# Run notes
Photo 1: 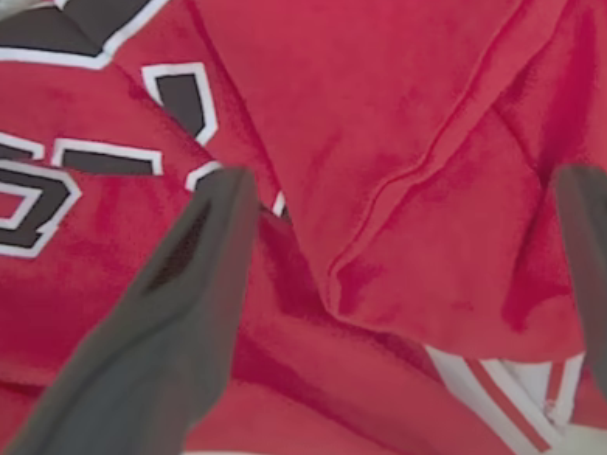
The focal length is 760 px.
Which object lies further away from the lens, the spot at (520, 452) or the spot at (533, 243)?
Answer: spot at (520, 452)
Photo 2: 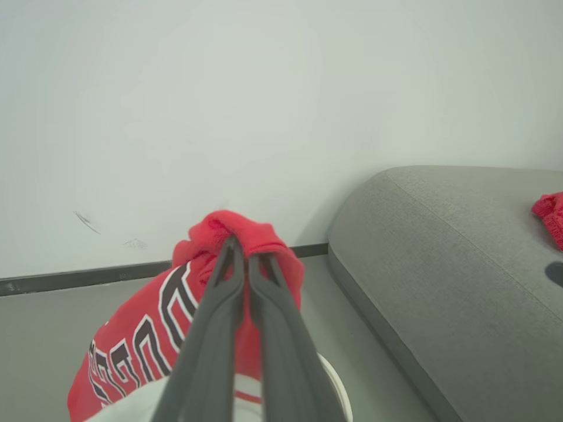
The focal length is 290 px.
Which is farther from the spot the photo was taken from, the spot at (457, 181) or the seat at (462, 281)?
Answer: spot at (457, 181)
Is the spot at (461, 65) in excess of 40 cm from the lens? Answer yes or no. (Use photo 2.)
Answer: yes
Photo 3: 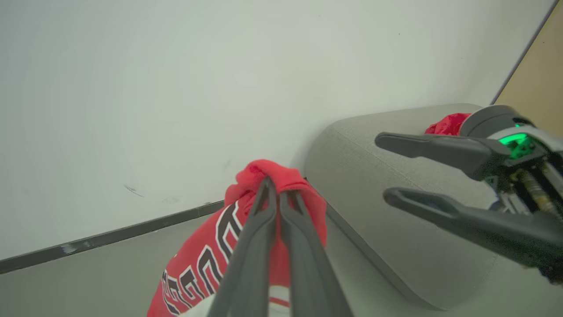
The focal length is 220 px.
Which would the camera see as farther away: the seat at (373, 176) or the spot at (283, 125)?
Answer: spot at (283, 125)
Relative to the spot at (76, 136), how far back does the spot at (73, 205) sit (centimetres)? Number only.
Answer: 7
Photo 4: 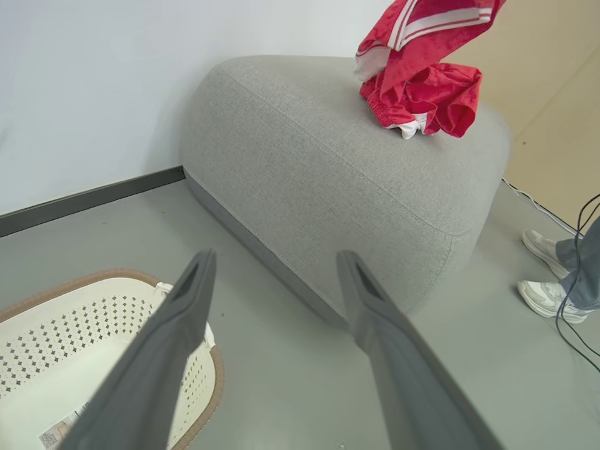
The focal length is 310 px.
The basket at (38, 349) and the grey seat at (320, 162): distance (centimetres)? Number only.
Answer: 44
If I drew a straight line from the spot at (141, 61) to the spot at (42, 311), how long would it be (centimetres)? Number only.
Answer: 39
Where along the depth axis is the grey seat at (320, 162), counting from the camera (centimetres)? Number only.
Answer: 45
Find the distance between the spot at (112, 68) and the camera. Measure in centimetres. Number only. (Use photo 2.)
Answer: 34
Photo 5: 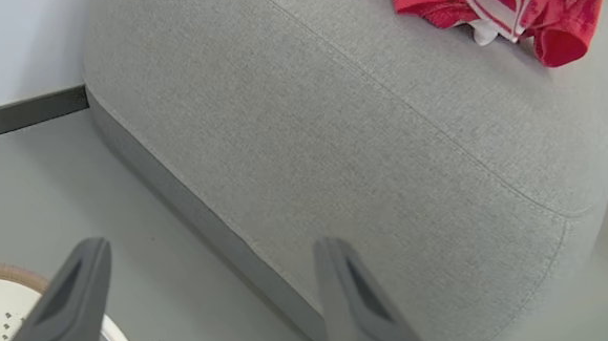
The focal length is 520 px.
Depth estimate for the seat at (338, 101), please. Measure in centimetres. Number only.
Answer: 44
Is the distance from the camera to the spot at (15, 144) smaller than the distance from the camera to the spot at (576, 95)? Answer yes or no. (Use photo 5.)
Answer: no
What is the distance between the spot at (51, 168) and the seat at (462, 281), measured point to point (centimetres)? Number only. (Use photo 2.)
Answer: 65
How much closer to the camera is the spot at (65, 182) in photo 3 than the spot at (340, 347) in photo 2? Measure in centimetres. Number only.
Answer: 18
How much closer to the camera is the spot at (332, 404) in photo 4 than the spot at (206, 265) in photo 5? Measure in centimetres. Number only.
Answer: 10
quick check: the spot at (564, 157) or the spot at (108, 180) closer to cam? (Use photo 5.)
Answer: spot at (564, 157)
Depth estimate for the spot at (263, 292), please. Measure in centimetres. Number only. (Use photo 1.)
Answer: 19
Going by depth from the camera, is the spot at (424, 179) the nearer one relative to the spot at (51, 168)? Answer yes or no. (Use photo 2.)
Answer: no
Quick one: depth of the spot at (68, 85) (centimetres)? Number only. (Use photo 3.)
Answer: 36
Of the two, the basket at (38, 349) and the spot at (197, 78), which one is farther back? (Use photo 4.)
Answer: spot at (197, 78)
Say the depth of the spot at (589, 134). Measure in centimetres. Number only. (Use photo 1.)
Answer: 15
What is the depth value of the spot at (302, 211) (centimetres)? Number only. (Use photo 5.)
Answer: 48
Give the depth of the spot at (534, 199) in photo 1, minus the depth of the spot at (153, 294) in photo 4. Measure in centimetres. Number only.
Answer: -22
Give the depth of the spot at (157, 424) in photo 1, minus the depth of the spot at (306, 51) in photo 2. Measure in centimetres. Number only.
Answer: -36
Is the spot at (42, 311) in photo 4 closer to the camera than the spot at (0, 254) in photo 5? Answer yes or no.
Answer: yes
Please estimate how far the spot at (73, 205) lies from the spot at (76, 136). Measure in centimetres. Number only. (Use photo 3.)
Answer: 19
